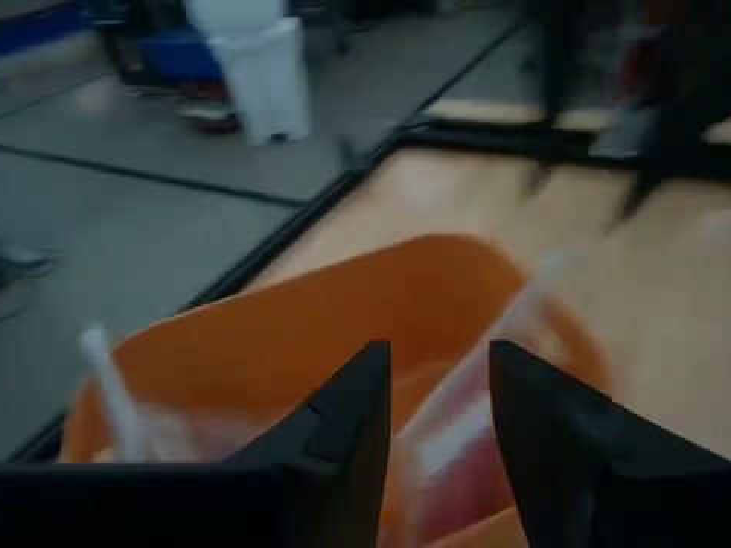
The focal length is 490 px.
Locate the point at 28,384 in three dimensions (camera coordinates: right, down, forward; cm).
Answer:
(-108.1, 35.6, 163.9)

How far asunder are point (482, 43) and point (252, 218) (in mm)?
2509

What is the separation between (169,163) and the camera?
9.301ft

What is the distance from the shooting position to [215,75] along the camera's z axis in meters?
2.809

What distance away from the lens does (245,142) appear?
2.913 m

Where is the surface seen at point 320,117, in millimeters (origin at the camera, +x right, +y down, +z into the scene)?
(-266, -945, 3013)

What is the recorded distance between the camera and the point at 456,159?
702 mm

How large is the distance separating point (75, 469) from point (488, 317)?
13.64 inches

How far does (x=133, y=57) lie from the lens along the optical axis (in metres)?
3.622

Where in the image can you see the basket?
(210, 366)

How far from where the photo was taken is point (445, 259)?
35.7cm

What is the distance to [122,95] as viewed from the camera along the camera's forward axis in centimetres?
397.6

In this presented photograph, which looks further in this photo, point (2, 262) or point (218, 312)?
point (2, 262)

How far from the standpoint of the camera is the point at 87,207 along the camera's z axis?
2566 millimetres

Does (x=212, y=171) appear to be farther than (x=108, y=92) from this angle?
No

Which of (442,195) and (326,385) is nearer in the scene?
(326,385)

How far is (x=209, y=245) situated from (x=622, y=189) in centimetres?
180.9

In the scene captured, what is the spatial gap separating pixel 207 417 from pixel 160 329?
2.81 inches
